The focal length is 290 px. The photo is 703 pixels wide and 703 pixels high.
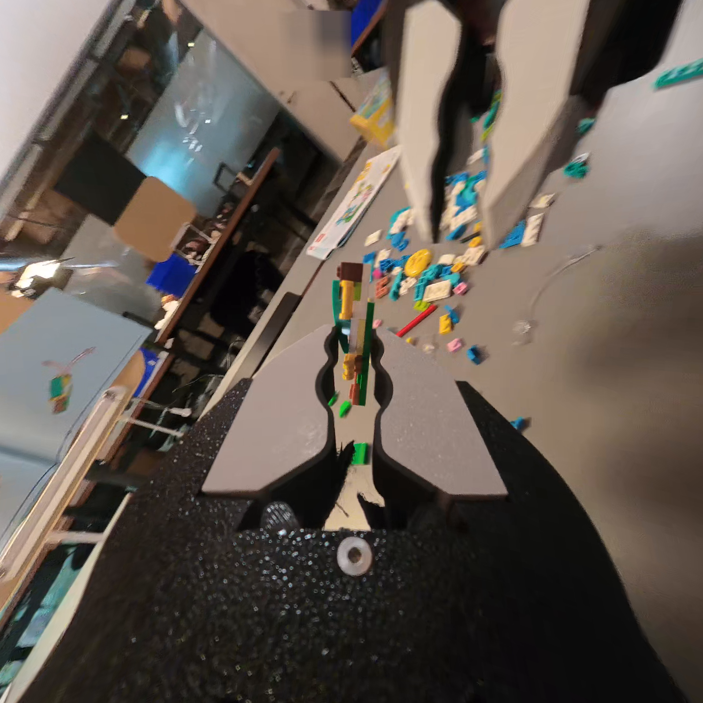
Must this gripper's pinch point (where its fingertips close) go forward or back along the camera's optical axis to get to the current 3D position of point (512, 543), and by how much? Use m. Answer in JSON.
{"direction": "back", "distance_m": 0.089}

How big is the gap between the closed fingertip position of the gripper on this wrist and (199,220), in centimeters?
189.5

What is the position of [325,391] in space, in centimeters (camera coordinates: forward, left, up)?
(10.0, 0.9, -1.4)

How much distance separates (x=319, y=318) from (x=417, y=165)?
29.4 cm

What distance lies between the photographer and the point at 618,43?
91mm

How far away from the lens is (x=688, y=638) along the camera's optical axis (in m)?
0.092

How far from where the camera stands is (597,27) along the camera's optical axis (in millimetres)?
88

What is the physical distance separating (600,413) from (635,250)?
0.091 m

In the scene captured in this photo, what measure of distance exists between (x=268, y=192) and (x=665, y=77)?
170.7 cm

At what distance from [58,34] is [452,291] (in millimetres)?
4344

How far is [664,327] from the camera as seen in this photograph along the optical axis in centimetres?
13.2

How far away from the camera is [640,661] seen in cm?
4.2

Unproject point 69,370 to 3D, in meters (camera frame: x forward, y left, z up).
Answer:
(0.355, 0.340, -0.023)

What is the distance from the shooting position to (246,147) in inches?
133.33

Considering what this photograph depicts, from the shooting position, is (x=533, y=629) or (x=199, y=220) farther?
(x=199, y=220)

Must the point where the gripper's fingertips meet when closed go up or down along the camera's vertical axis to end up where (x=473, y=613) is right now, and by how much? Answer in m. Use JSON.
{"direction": "down", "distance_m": 0.048}

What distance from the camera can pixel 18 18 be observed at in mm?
2391

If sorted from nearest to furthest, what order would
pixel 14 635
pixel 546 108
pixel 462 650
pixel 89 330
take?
pixel 462 650, pixel 546 108, pixel 89 330, pixel 14 635

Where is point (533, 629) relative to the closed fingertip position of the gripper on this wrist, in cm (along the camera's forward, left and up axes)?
(-10.2, -2.6, -4.9)

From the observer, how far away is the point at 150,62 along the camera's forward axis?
2875mm

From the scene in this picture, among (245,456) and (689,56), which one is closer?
(245,456)

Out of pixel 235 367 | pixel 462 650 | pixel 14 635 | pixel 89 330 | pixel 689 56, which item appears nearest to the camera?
pixel 462 650

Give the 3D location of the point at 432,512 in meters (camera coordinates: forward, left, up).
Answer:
(0.059, -0.016, -0.032)

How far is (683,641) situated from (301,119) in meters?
4.499

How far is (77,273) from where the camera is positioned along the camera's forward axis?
3.038 m

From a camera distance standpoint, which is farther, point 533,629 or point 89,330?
point 89,330

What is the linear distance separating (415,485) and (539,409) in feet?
0.398
